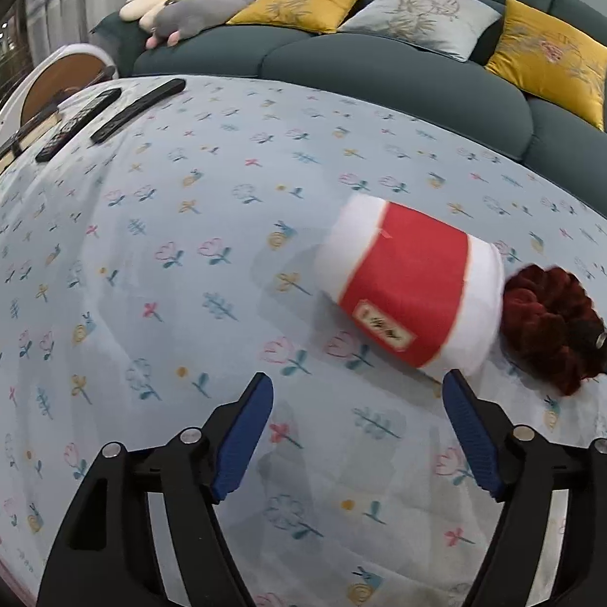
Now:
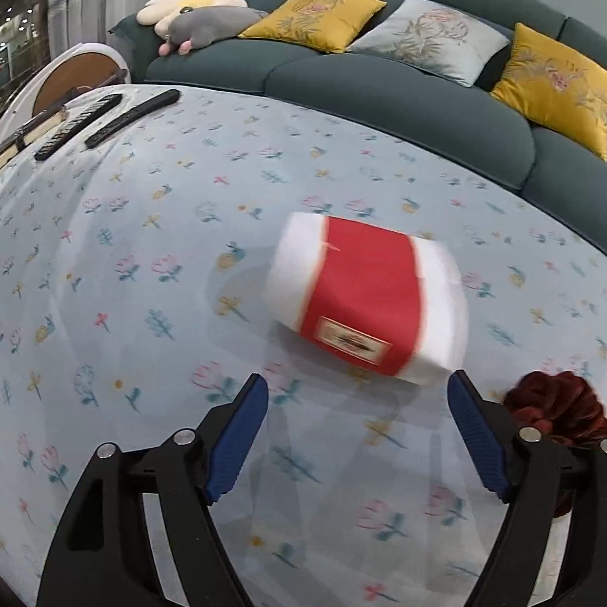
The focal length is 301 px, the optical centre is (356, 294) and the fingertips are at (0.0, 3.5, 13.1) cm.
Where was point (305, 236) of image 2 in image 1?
[362, 220]
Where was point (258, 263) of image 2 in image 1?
[311, 240]
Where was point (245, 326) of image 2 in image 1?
[309, 300]
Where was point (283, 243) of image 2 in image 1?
[340, 222]
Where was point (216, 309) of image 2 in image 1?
[276, 286]
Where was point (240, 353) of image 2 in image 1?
[308, 326]
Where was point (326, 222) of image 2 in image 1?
[385, 208]
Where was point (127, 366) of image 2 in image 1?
[189, 352]
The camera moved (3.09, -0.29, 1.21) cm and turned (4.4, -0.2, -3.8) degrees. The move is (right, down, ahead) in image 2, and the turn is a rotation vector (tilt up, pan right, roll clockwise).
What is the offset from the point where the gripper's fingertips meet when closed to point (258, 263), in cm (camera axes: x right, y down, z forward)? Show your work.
In image 1: (311, 240)
Lens distortion: small
Corrected for the turn = (311, 240) rotated by (-4.4, 0.2, 3.8) degrees = (315, 261)
Disparity in x = 315 - 258 = 57 px
Pixels from centre = 315 - 356 = -41 px
Depth = (focal length * move right - pixels from centre * move ahead) / disparity = (301 * 3.09 - (-41) * 1.21) / 57 = (930.09 - (-49.61)) / 57 = 979.7 / 57 = 17.2 cm
Right of the camera: about -5.8 cm
Down from the camera: about -1.8 cm
From the fingertips = (right, down, depth) - fingertips = (-5.8, -1.8, 17.2) - (0.0, 3.5, 13.1) = (-5.8, -5.3, 4.1) cm
Between the fingers? no
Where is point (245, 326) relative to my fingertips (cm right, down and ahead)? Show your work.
In image 1: (309, 300)
Lens distortion: too large to triangulate
Estimated depth: about 14.3 cm
Right of the camera: about -5.5 cm
Down from the camera: about 1.6 cm
From the fingertips = (right, down, depth) - fingertips = (-5.5, 1.6, 14.3) - (0.0, 3.5, 13.1) = (-5.5, -1.9, 1.2) cm
Between the fingers? no
